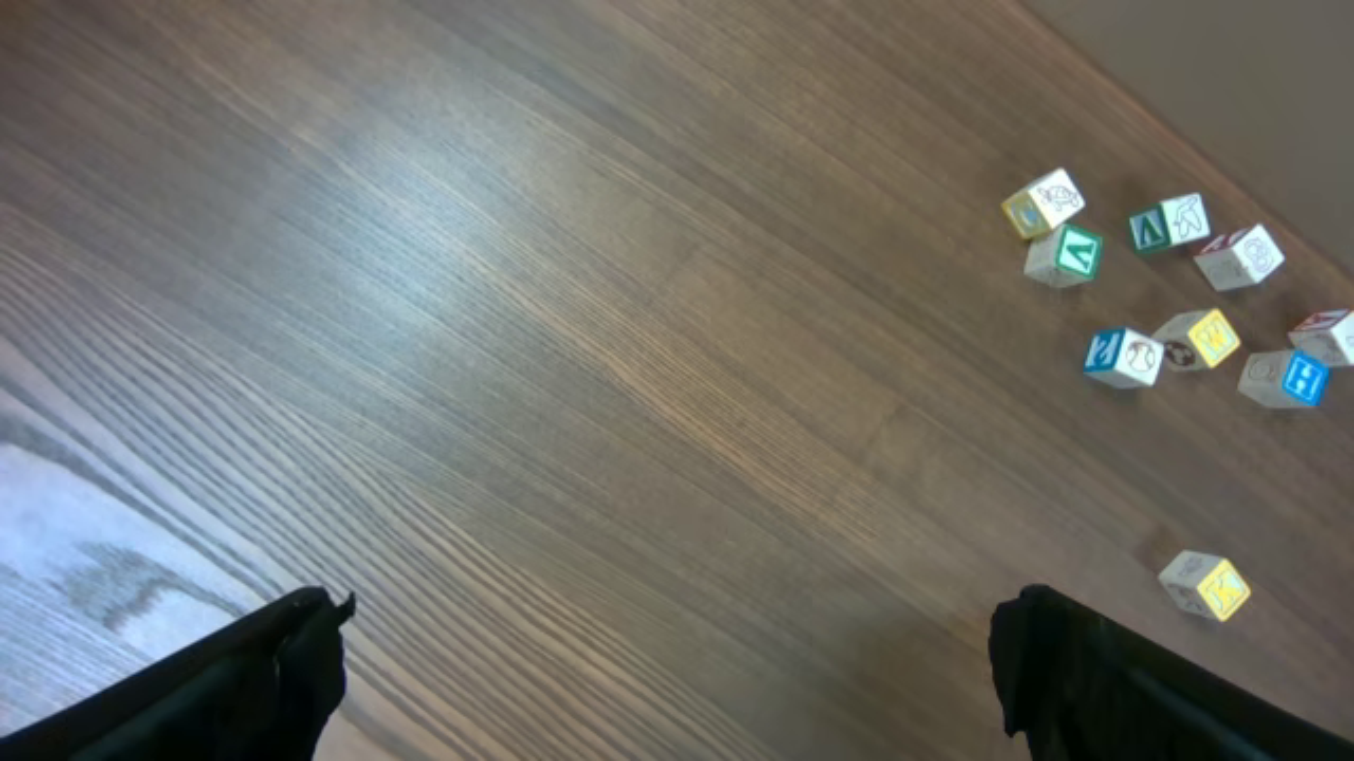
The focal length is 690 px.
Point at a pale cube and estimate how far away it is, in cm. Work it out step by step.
Pixel: (1200, 580)
Endpoints: (1182, 608), (1228, 561)
Size in the image = sqrt((1228 - 1182)^2 + (608 - 561)^2) = 66 px
Actual size ≈ 4.2 cm
Depth = focal length * actual size / size in the image = 690 * 4.2 / 66 = 43.9 cm
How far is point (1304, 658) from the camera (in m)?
0.48
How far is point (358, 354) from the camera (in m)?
0.40
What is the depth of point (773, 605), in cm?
42.6
